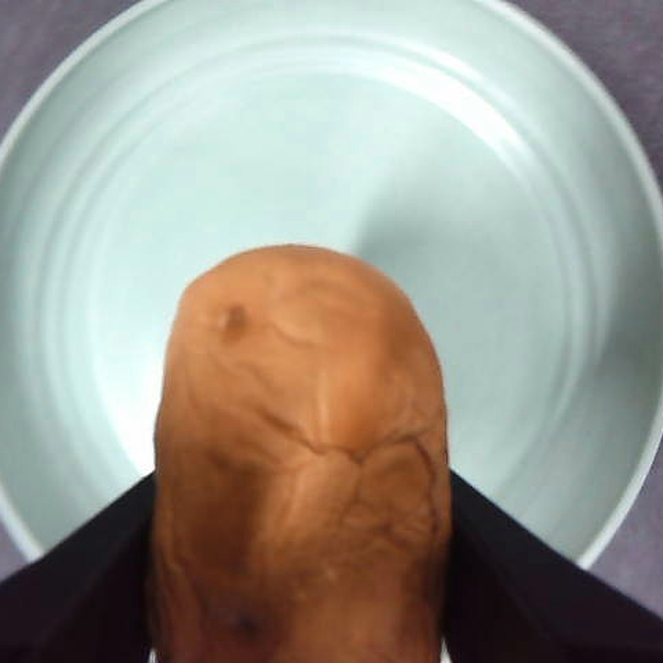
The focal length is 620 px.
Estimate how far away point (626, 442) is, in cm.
16.4
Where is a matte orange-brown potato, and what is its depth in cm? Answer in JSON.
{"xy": [301, 525], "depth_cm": 8.4}
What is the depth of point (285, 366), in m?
0.09
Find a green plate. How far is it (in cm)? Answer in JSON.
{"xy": [427, 138], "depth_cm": 18.4}
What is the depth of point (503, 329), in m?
0.18
